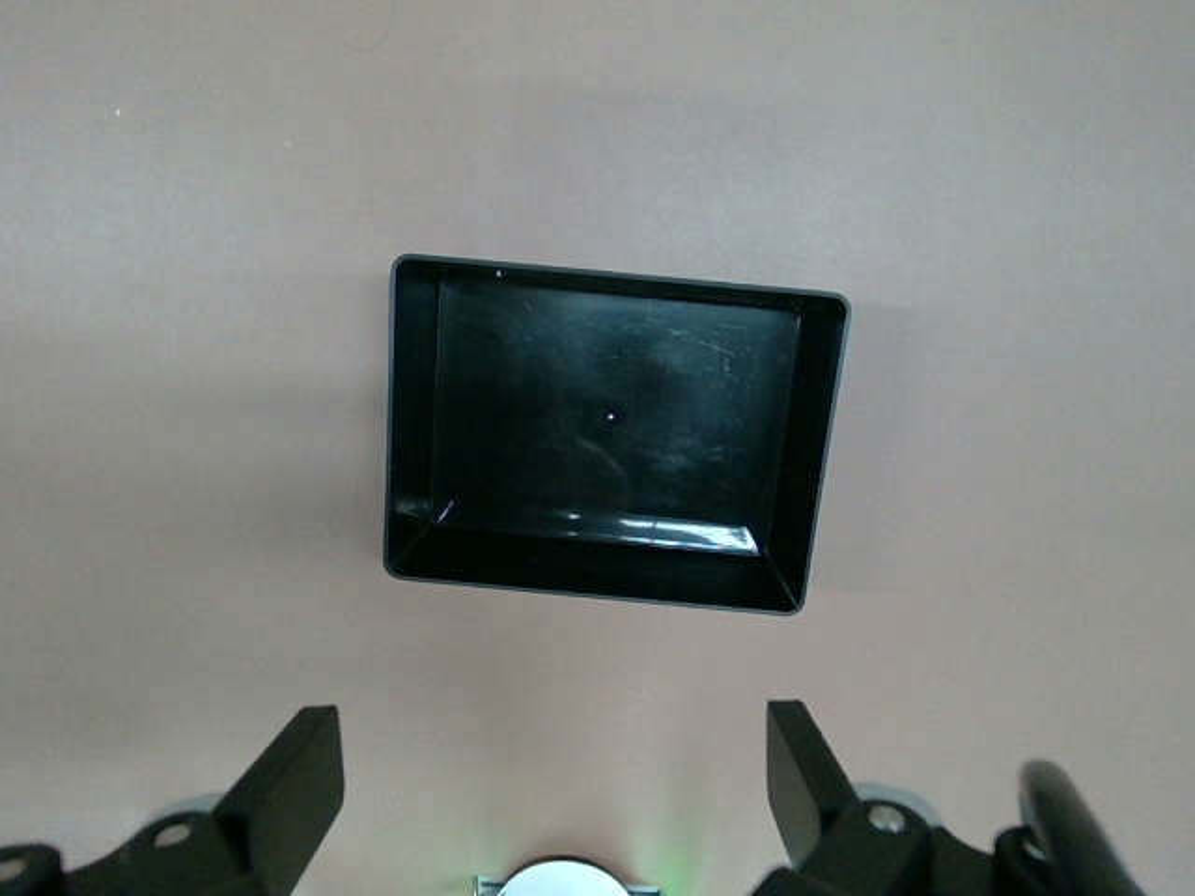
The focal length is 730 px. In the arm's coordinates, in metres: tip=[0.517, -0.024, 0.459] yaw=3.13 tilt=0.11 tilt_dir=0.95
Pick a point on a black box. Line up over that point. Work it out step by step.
Black box: at (822, 445)
Spot straight below the gripper: (617, 410)
Error right in the picture ≈ 0.155 m
Error up in the picture ≈ -0.014 m
Picture right, in the arm's axes = (cos(yaw), sin(yaw)) = (cos(3.13), sin(3.13)) = (-1.000, 0.012)
Picture up, in the arm's axes = (-sin(yaw), cos(yaw)) = (-0.012, -1.000)
Move = error right * picture right + error up * picture up = 0.155 * (-1.000, 0.012) + (-0.014) * (-0.012, -1.000) = (-0.155, 0.016) m
Target = tip + move = (0.517, -0.024) + (-0.155, 0.016) = (0.362, -0.008) m
Length of the move = sqrt((-0.155)^2 + 0.016^2) = 0.156 m
Lined up already (within 0.02 m)? 0.156 >= 0.02, so no
